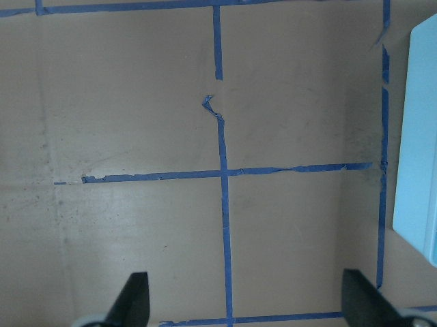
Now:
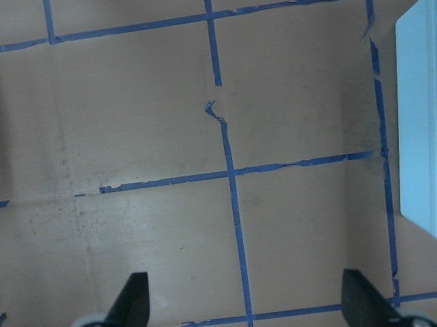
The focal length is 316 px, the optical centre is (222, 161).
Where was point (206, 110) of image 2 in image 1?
[203, 104]
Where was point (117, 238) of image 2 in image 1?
[98, 231]
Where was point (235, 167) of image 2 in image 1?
[228, 167]
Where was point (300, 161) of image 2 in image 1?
[296, 167]
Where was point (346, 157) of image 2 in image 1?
[344, 167]
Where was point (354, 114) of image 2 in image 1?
[357, 123]
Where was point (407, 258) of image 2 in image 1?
[393, 272]
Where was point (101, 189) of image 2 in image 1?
[83, 178]
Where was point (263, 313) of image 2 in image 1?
[244, 317]
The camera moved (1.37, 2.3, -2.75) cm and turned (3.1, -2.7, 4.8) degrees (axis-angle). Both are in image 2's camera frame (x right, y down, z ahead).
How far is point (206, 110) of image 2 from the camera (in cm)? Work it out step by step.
In image 1: (203, 104)
Lens distortion: small
With the camera's turn undone = (203, 104) rotated by (-3.1, 2.7, -4.8) degrees = (214, 123)
Shift in y = 123 - 110 = 13 px
Pixels from centre = 123 - 161 = -38 px
Depth = (focal length * move down - pixels from centre * move ahead) / shift = (316 * 2.3 - (-38) * (-2.75)) / 13 = (726.8 - 104.5) / 13 = 622.3 / 13 = 47.9 cm
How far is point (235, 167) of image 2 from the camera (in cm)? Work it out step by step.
In image 1: (228, 167)
Lens distortion: small
With the camera's turn undone = (228, 167) rotated by (-3.1, 2.7, -4.8) degrees = (244, 183)
Shift in y = 183 - 167 = 16 px
Pixels from centre = 183 - 161 = 22 px
Depth = (focal length * move down - pixels from centre * move ahead) / shift = (316 * 2.3 - 22 * (-2.75)) / 16 = (726.8 - (-60.5)) / 16 = 787.3 / 16 = 49.2 cm
